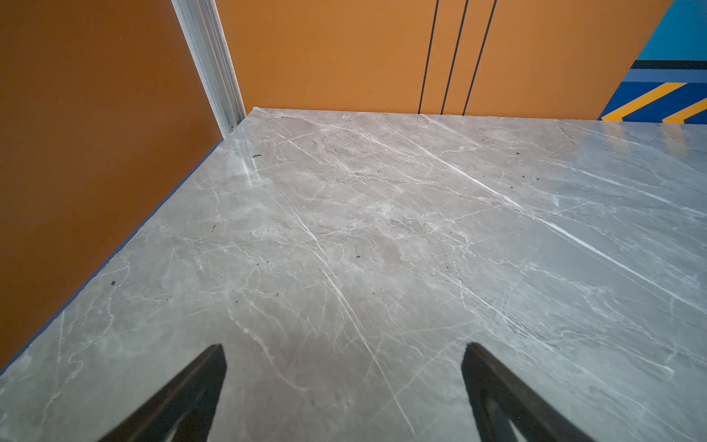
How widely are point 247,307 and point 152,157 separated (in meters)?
0.26

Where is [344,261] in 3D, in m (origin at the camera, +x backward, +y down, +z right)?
(-0.215, 0.036, -0.001)

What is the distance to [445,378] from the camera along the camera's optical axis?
15.3cm

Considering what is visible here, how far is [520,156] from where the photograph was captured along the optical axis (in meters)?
0.32

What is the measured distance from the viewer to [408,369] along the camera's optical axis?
157 millimetres

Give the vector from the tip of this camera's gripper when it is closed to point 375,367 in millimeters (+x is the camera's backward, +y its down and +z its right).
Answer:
(-63, 39, 19)

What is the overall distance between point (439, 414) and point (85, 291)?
10.72 inches

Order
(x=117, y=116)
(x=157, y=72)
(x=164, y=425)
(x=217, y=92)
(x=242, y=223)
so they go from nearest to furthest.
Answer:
(x=164, y=425)
(x=242, y=223)
(x=117, y=116)
(x=157, y=72)
(x=217, y=92)

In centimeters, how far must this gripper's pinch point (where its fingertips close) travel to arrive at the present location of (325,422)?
7.4

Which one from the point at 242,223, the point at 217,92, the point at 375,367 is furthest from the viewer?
the point at 217,92

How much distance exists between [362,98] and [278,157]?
18.3 cm

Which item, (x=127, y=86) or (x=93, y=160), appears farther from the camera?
(x=127, y=86)

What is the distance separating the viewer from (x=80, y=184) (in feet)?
0.80

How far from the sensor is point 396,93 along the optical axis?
0.41 meters

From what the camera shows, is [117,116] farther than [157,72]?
No

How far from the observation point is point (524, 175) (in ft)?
0.96

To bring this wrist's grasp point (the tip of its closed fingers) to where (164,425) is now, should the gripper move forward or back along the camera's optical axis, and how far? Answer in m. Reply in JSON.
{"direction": "back", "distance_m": 0.033}

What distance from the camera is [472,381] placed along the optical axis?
9.4cm

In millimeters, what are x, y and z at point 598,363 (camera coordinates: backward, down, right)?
(-157, 87, 161)

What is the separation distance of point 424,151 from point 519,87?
0.624 ft

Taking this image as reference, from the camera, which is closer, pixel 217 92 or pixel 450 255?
pixel 450 255

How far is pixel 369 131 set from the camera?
378 mm

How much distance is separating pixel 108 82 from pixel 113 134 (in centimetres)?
5.1

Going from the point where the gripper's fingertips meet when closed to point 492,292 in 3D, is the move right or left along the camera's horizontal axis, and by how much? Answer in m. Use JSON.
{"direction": "right", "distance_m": 0.114}

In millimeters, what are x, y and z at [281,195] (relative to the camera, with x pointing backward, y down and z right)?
(-277, -23, -72)

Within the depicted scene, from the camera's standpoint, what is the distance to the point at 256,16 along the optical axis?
0.36 meters

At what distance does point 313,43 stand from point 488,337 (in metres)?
0.41
